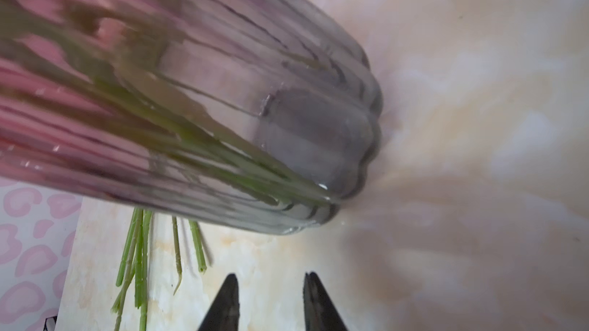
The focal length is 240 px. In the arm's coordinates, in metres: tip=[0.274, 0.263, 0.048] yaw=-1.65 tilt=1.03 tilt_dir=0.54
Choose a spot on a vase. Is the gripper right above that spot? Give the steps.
Vase: pixel (53, 83)
Where the gripper would land: (322, 274)
Gap right in the picture ≈ 0.015 m (measured in the arm's xy plane; from this camera angle, the point appears left of the landing spot)
Gap up in the picture ≈ 0.045 m
Picture right, in the arm's axes = (cos(yaw), sin(yaw)) = (cos(-1.65), sin(-1.65)) = (-0.079, -0.997)
Picture up, in the arm's axes = (-sin(yaw), cos(yaw)) = (0.997, -0.079)
Move = gap right × picture right + gap up × picture up = 0.015 × (-0.079, -0.997) + 0.045 × (0.997, -0.079) = (0.044, -0.019) m
Goal = tip + move = (0.274, 0.263) + (0.044, -0.019) = (0.318, 0.244) m
Distance to move = √(0.044² + (-0.019)²) = 0.048 m
Lined up (within 0.02 m)? 0.048 ≥ 0.02, so no
